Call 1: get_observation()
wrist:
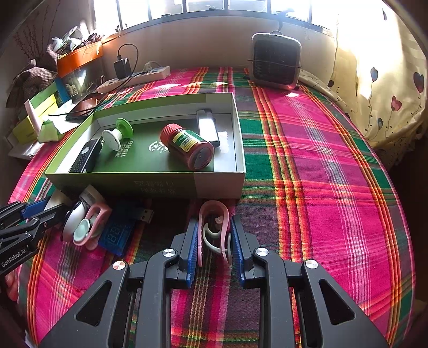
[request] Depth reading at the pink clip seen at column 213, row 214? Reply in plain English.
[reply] That's 0.125 m.
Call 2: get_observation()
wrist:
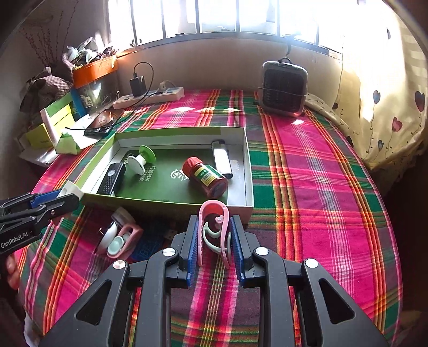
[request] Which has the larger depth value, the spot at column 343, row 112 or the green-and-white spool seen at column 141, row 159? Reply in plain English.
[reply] The spot at column 343, row 112 lies farther out.
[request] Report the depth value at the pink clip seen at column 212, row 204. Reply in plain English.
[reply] Estimated at 0.125 m.
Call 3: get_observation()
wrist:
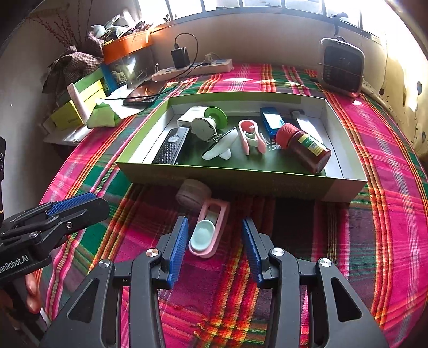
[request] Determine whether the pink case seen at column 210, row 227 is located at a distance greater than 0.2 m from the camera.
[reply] no
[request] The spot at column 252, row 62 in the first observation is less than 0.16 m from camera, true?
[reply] no
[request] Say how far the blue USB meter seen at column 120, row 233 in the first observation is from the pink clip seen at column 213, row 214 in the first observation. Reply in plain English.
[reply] Roughly 0.077 m.
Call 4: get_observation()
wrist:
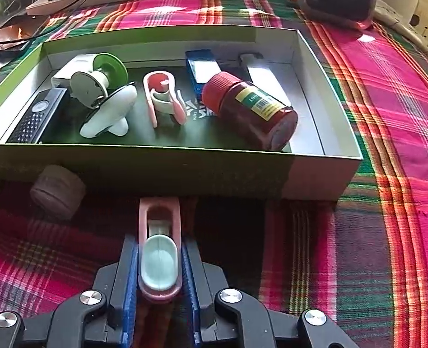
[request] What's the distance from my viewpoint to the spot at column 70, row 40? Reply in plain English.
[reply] About 0.215 m.
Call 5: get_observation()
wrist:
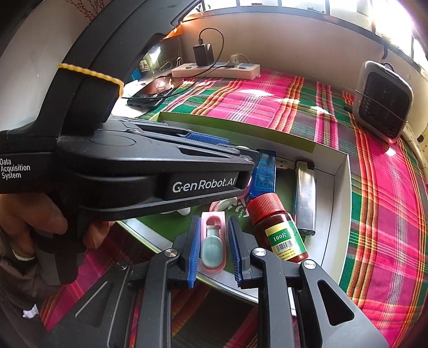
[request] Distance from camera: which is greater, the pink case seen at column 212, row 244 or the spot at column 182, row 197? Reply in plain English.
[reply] The pink case seen at column 212, row 244, I'd say.
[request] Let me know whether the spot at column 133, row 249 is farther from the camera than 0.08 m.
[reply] yes
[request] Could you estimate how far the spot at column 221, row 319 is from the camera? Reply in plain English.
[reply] Roughly 0.092 m.
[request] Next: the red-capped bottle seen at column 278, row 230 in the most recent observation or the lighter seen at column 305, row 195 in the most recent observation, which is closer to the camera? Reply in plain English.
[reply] It's the red-capped bottle.
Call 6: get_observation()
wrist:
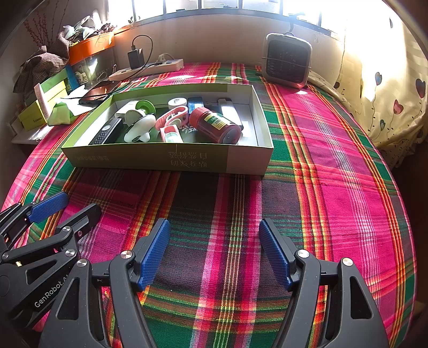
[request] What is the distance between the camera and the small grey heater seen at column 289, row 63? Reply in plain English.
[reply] 0.280 m, roughly.
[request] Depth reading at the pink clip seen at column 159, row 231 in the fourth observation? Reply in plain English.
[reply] Roughly 0.112 m from the viewpoint.
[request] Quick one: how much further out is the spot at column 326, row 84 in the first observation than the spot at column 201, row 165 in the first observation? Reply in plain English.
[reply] 0.212 m farther.
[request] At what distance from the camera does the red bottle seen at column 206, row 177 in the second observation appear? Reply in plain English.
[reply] Looks like 0.183 m.
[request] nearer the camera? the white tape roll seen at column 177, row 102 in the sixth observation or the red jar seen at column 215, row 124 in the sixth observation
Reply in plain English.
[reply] The closer one is the red jar.
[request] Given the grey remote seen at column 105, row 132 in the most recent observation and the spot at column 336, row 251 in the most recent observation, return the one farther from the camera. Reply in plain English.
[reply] Farther: the grey remote seen at column 105, row 132 in the most recent observation
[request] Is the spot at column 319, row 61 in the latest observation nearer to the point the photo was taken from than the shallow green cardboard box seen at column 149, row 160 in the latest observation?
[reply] no
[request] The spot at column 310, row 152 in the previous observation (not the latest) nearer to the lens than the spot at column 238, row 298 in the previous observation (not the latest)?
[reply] no
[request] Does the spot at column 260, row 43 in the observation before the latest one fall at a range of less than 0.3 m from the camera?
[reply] no
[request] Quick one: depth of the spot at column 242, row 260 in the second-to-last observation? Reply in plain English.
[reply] It's 0.071 m away.
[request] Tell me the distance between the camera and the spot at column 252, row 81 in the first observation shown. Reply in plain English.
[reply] I'd estimate 0.354 m.
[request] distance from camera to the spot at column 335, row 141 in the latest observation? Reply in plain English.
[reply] That's 0.194 m.
